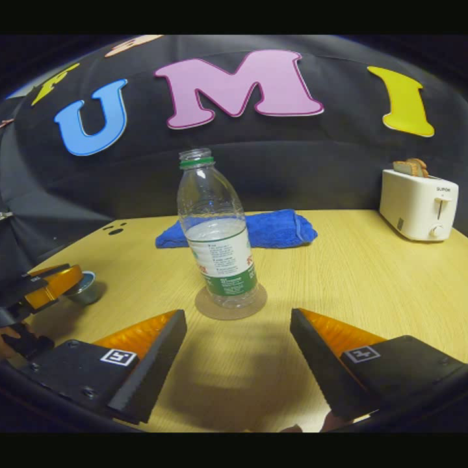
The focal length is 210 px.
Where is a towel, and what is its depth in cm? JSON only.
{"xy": [274, 229], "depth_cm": 44.4}
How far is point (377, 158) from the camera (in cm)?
40.8
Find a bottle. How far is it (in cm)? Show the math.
Pixel: (216, 240)
Endpoints: (186, 240), (245, 217)
Size in the image = √((245 − 186)² + (240 − 217)²) = 63 px
Physical size ≈ 6.5 cm
Depth = focal length × physical size ÷ size in the image = 210 × 6.5 ÷ 63 = 21.7 cm
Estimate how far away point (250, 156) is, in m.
0.481
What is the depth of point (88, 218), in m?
0.699
